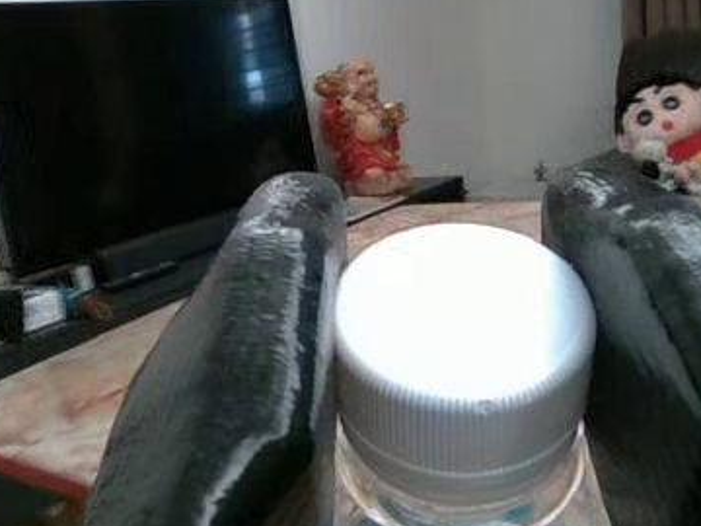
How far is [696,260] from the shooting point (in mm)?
70

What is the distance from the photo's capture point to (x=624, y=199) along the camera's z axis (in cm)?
8.1

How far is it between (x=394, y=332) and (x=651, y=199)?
0.098 feet

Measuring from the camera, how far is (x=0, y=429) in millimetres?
690

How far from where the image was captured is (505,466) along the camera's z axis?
74 millimetres

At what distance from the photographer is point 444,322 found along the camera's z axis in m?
0.077

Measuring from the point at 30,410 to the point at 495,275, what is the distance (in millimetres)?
726

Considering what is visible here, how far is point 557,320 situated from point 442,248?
0.051 ft

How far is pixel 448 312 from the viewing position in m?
0.078

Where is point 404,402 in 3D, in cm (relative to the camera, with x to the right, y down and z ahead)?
(0.5, 1.3, 7.2)

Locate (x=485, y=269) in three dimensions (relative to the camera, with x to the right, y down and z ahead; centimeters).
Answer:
(1.4, 0.1, 8.3)

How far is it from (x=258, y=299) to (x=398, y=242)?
0.026m

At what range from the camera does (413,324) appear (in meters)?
0.077

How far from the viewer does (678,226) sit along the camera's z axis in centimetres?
7.5

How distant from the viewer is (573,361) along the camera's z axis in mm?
74

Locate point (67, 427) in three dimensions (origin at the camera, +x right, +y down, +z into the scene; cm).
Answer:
(-24.0, 13.9, 66.8)
